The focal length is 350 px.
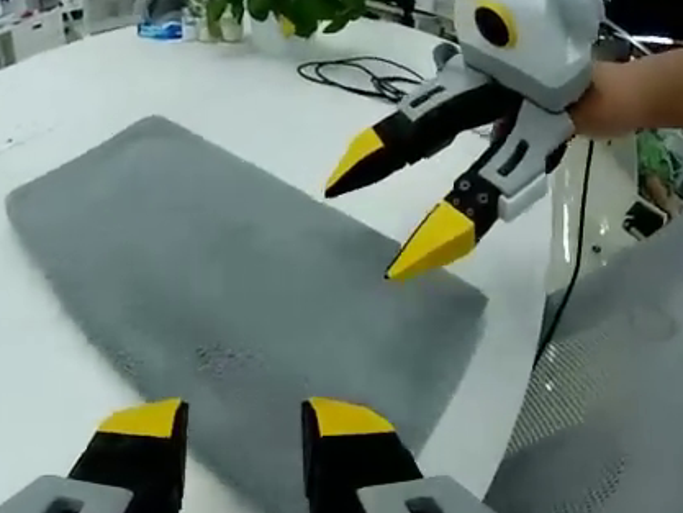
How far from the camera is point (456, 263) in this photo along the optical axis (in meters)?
0.286

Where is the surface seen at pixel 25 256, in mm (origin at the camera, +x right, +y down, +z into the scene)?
(-236, 2, 184)

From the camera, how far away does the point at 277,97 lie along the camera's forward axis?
0.448 metres

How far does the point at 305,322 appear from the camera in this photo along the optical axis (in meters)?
0.214

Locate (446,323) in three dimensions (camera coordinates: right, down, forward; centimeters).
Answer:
(7.7, 4.7, 23.9)

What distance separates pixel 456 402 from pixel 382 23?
1607 millimetres

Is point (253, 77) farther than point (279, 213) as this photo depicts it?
Yes

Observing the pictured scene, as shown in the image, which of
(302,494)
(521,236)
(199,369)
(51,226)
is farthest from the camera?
(521,236)

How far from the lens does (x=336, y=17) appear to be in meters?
0.506

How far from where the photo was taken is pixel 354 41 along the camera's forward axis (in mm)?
844

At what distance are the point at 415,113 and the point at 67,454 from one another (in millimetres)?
279

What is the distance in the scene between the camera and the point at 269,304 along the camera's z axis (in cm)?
21.6

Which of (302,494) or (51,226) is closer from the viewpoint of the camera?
(302,494)

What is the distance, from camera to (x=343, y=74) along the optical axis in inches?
22.72

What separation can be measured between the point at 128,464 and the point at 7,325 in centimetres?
19.0

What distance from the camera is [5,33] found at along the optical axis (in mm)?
1088

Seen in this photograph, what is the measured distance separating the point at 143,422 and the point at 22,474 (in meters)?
0.127

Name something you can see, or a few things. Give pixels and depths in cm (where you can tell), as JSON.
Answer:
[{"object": "grey towel", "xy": [238, 281], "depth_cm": 22.3}, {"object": "grey mesh chair", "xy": [664, 387]}, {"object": "black cable", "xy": [362, 76]}]
